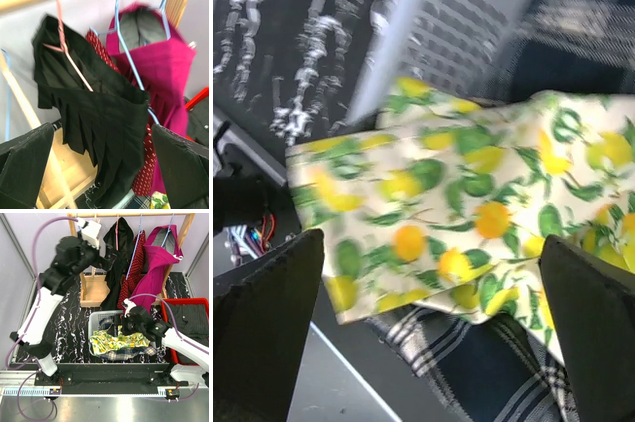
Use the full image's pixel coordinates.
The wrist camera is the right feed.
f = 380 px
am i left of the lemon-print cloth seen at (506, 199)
yes
